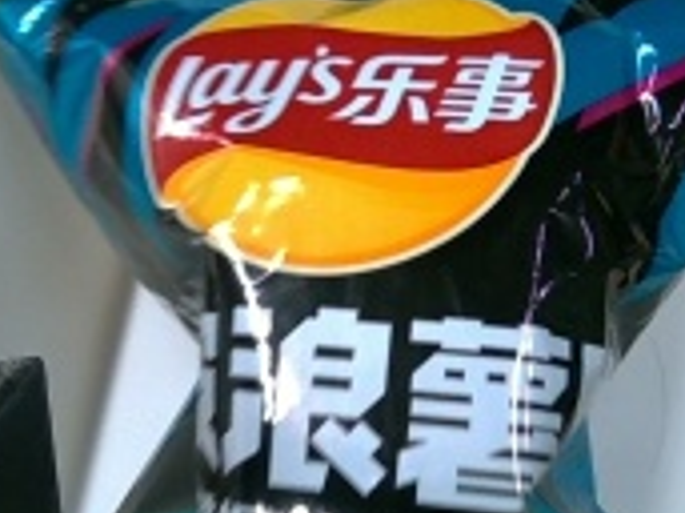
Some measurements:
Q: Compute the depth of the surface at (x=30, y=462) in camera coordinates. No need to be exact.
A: ~0.09 metres.
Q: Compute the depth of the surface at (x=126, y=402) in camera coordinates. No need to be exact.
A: ~0.25 metres.
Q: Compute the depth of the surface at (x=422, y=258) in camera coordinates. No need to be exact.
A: ~0.11 metres.
